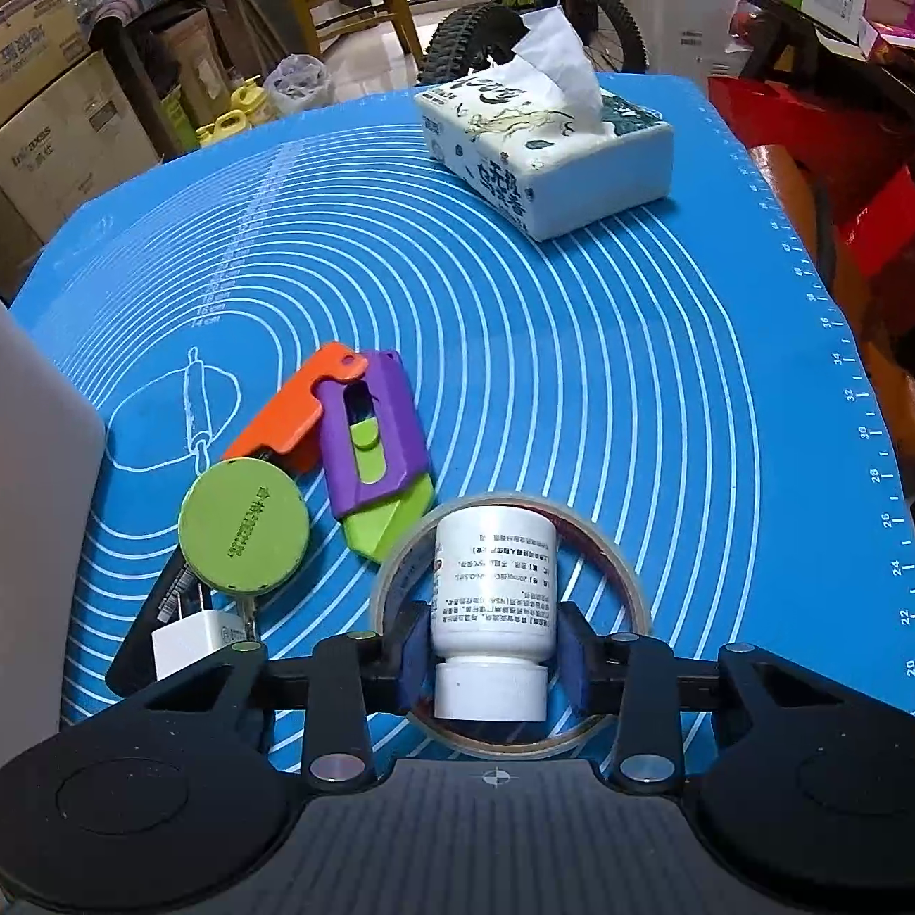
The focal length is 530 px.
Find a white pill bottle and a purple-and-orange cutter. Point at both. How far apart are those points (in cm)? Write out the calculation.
White pill bottle: at (496, 585), depth ≈ 12.8 cm
Purple-and-orange cutter: at (366, 437), depth ≈ 19.0 cm
Gap in the image plane ≈ 6.5 cm
Depth gap = 19.0 − 12.8 = 6.2 cm
Distance = √(gap in the image plane² + depth gap²) = √(6.5² + 6.2²) = 9.0 cm
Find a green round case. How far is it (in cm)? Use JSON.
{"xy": [243, 525], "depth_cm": 16.7}
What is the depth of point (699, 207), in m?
0.25
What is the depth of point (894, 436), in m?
0.46
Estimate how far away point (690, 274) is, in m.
0.23
